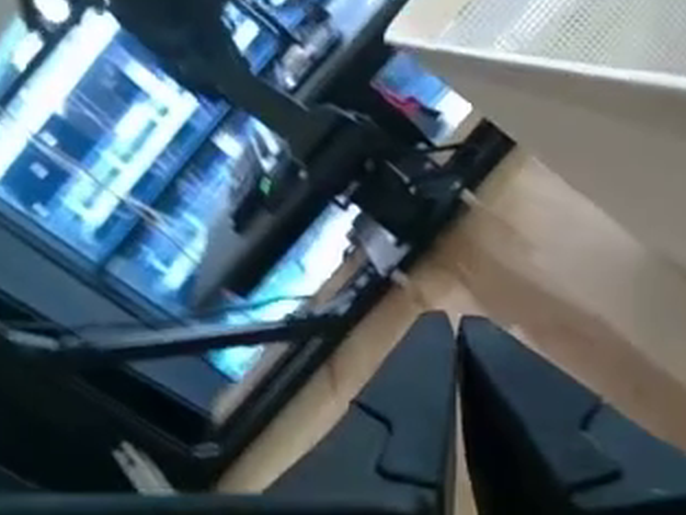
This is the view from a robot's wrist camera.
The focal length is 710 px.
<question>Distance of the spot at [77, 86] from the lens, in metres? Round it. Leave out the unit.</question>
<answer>3.50</answer>
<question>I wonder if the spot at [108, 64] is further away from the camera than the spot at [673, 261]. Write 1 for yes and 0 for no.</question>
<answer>1</answer>
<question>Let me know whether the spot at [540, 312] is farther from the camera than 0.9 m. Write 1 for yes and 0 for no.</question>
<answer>0</answer>
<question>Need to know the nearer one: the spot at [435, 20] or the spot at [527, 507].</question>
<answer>spot at [527, 507]</answer>
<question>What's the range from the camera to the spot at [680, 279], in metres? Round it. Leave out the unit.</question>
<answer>0.41</answer>
